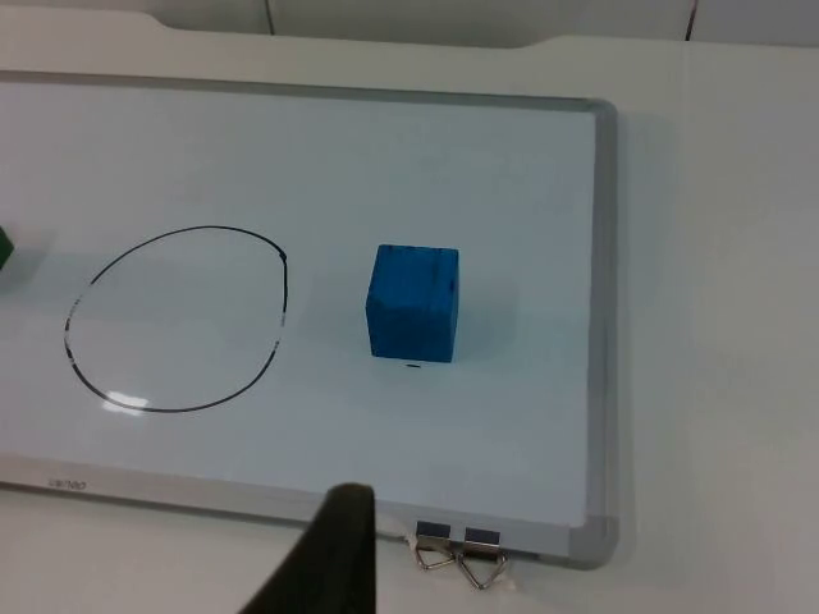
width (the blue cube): 2.0 in
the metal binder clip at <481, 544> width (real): 0.9 in
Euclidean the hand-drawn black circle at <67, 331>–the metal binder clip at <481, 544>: 11.8 in
